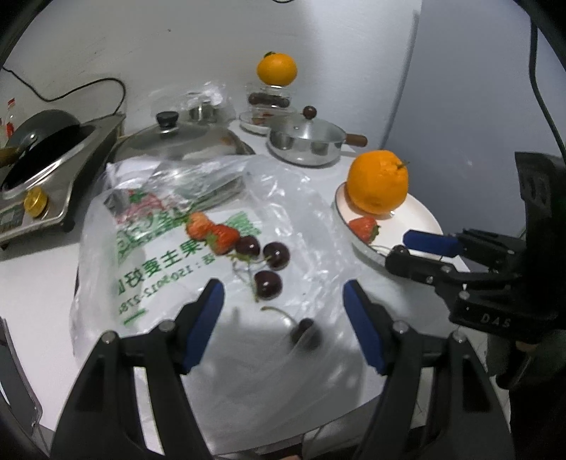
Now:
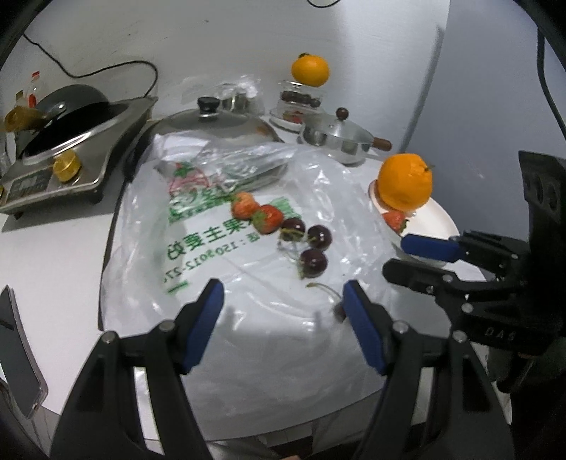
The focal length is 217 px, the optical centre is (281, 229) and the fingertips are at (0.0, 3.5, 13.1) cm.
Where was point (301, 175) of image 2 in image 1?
[257, 188]
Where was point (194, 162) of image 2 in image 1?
[146, 187]
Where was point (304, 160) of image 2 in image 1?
[258, 171]
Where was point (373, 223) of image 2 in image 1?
[333, 236]
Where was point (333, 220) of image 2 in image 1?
[292, 235]
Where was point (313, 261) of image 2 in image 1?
[264, 284]
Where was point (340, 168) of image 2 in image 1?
[299, 176]
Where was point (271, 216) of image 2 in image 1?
[222, 236]
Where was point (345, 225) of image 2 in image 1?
[304, 240]
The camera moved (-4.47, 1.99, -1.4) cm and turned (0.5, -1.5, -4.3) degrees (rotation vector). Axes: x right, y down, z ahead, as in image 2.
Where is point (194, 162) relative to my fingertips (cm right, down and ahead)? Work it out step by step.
Same point in image 1: (146, 187)
Lens distortion: too large to triangulate
Depth ≈ 23.2 cm
Right of the camera ≈ -10.2 cm
Down from the camera ≈ -7.8 cm
Offset = (right, down, depth) − fingertips = (-10.2, -7.8, 23.2) − (0.0, 3.5, 13.1) = (-10.2, -11.3, 10.1) cm
Between the fingers? no
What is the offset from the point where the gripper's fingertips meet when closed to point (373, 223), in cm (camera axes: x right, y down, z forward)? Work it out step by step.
Same point in image 1: (333, 236)
Lens distortion: too large to triangulate
Depth ≈ 22.1 cm
Right of the camera ≈ 10.0 cm
Down from the camera ≈ -0.7 cm
Offset = (right, down, depth) − fingertips = (10.0, -0.7, 22.1) − (0.0, 3.5, 13.1) = (10.0, -4.2, 9.0) cm
Between the fingers? no
